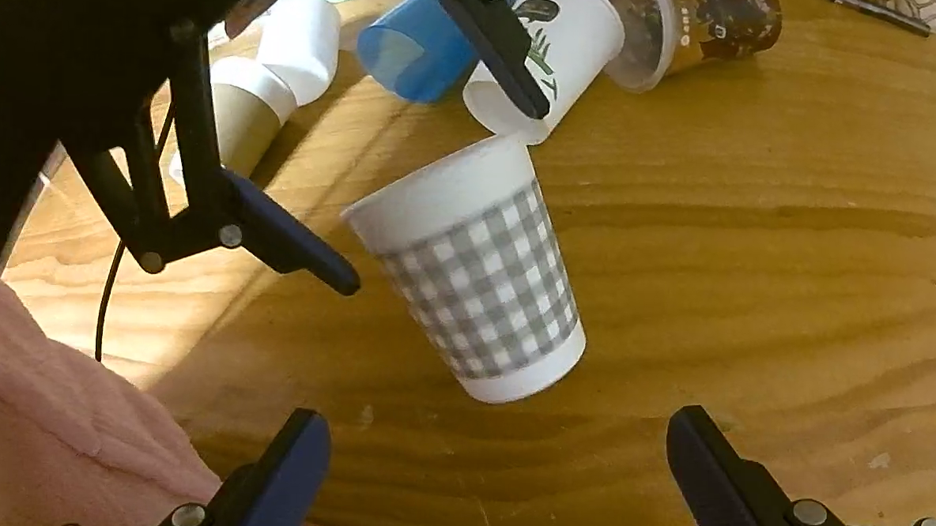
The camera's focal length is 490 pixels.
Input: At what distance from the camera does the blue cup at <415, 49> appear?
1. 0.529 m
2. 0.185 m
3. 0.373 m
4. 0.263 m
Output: 4. 0.263 m
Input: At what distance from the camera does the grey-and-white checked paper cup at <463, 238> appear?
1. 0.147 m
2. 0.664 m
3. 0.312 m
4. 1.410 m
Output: 1. 0.147 m
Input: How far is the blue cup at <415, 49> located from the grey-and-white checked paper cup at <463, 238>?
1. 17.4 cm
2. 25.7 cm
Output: 1. 17.4 cm
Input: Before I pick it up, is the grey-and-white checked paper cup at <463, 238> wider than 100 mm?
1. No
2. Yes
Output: 1. No
